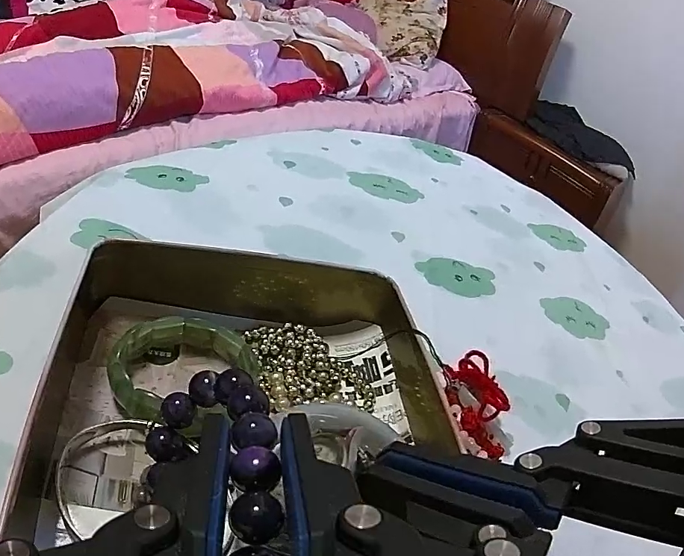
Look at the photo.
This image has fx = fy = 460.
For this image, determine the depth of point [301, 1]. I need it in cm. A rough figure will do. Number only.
151
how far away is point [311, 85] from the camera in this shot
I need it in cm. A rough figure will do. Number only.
108
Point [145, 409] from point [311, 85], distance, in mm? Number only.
1056
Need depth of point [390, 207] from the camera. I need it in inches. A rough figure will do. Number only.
15
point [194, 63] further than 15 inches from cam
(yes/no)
yes
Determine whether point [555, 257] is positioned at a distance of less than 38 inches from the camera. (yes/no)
yes
